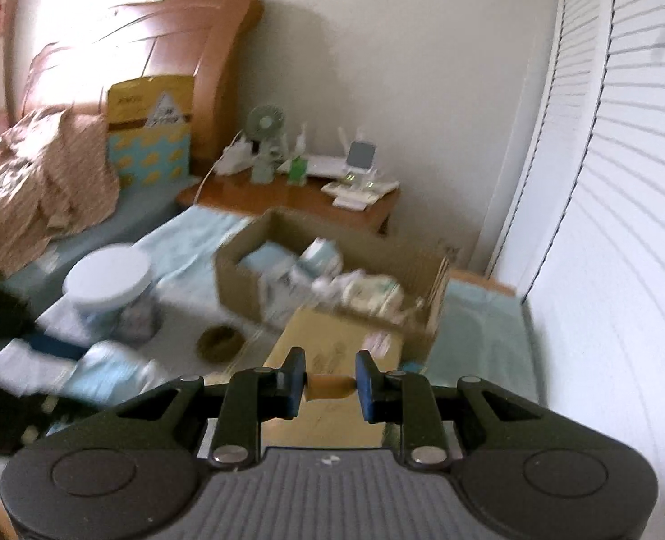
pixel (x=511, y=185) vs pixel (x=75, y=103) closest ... pixel (x=511, y=185)
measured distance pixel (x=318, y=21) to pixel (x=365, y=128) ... 37 cm
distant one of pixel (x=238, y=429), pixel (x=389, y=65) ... pixel (x=389, y=65)
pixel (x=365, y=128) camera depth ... 93 cm
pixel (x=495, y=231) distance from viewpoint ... 91 cm
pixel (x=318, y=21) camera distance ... 80 cm
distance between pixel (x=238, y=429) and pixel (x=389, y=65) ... 98 cm
